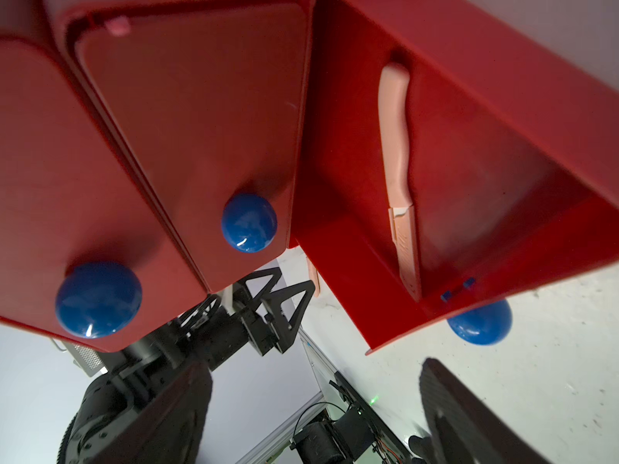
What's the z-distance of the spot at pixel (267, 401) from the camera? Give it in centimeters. 77.4 cm.
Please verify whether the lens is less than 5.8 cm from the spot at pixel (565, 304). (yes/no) No.
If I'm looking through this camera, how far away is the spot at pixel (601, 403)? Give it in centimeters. 14.0 cm.
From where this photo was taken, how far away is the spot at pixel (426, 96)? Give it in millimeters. 142 mm.
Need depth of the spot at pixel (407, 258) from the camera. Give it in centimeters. 21.0 cm.
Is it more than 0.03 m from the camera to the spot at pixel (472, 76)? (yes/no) Yes.
